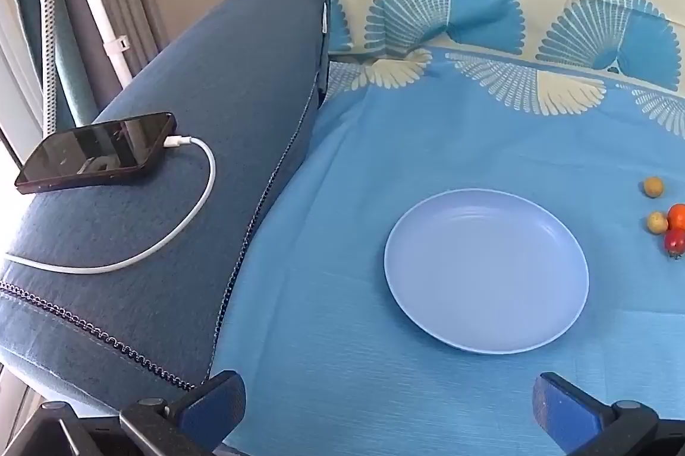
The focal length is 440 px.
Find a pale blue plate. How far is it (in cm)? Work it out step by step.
Position in the image: (547, 312)
Opposite edges: (384, 252), (588, 291)
Span in pixels = √((588 − 384)² + (291 − 252)²) = 208 px
Real span ≈ 19.8 cm
Distance from the camera = focal length × real span / span in pixels = 440 × 19.8 / 208 = 41.9 cm
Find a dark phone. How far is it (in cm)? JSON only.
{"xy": [95, 151], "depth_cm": 30.6}
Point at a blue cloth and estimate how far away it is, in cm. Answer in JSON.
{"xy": [344, 347], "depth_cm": 37.7}
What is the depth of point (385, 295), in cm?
40.9
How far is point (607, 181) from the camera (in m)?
0.504
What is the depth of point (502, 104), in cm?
59.4
